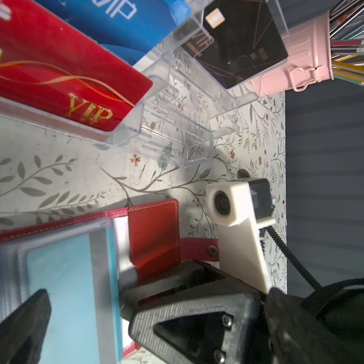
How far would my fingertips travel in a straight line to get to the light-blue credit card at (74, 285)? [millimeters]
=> Something like 63 millimeters.
